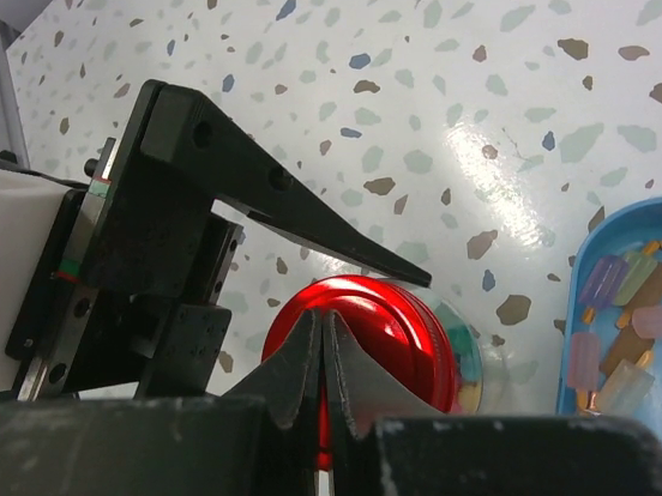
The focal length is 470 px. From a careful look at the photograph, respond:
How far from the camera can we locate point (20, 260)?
121mm

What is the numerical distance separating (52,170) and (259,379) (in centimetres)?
46.5

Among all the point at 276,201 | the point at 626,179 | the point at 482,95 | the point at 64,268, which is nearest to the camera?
the point at 64,268

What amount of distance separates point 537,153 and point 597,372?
0.121 meters

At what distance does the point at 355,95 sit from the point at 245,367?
200 mm

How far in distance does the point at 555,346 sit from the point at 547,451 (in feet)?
0.765

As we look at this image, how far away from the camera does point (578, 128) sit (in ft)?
0.851

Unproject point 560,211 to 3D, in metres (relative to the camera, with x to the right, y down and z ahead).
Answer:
(0.123, -0.020, 0.253)

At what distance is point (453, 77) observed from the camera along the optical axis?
0.299 meters

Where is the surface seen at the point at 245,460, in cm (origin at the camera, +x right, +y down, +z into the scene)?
(-0.6, 1.5, 3.3)

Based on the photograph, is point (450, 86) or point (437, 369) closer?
point (437, 369)

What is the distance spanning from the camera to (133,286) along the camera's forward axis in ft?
0.470

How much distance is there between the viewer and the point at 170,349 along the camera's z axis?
174 mm

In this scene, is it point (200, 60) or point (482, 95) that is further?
point (200, 60)

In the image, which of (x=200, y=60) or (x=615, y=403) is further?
(x=200, y=60)

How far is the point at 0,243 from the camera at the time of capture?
114mm

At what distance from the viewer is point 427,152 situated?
0.295m

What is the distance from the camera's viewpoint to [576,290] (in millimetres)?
207

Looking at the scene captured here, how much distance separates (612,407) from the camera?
0.212 metres

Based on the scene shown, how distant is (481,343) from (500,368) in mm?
16

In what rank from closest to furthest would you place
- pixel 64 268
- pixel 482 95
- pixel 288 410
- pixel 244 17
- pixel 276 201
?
pixel 288 410
pixel 64 268
pixel 276 201
pixel 482 95
pixel 244 17

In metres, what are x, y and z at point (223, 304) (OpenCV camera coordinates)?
(-0.076, 0.040, 0.333)
